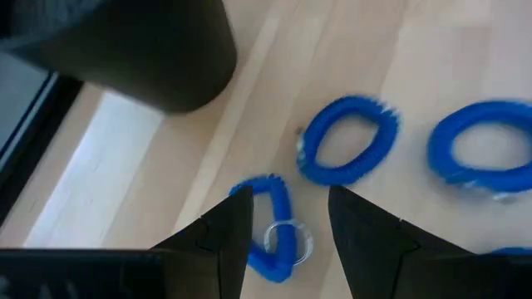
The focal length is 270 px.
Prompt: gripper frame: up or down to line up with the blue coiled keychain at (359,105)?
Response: In the gripper's own frame, pointing straight at the blue coiled keychain at (359,105) requires the gripper to move up.

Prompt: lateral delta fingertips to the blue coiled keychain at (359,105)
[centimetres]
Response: 4.0 centimetres to the right to line up with the blue coiled keychain at (359,105).

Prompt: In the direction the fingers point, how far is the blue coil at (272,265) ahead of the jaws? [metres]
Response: Close to 0.012 metres.

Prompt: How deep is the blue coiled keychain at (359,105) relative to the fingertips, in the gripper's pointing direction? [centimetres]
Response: 5.3 centimetres more.

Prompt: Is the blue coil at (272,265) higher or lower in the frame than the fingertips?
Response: In the frame, the blue coil at (272,265) appears lower than the fingertips.

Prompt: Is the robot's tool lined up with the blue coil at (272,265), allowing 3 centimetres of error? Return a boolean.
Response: false

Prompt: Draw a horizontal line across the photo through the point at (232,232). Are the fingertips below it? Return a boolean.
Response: False.

